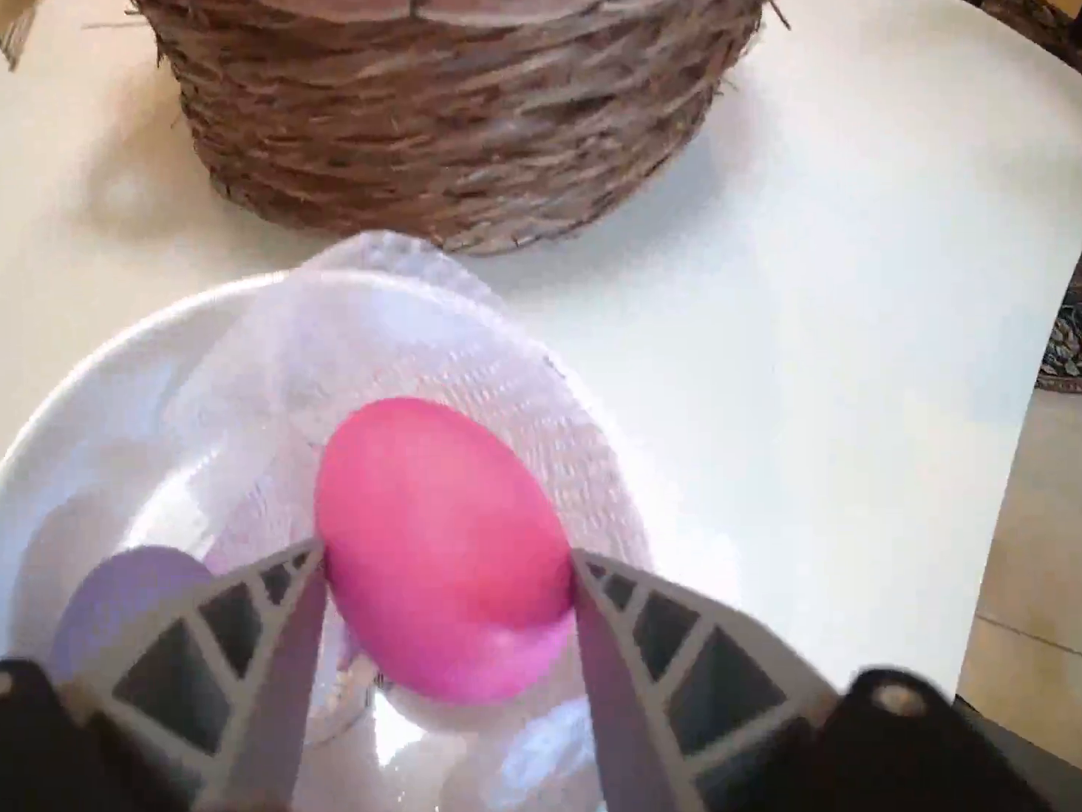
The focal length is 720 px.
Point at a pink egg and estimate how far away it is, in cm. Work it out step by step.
Pixel: (444, 543)
Edges: (355, 413), (526, 687)
Apparent size = √((526 − 355)² + (687 − 413)²) = 323 px
Actual size ≈ 5.6 cm
Depth = focal length × actual size ÷ apparent size = 720 × 5.6 ÷ 323 = 12.5 cm
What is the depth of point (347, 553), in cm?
12.0
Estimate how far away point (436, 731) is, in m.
0.14
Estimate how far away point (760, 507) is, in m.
0.20
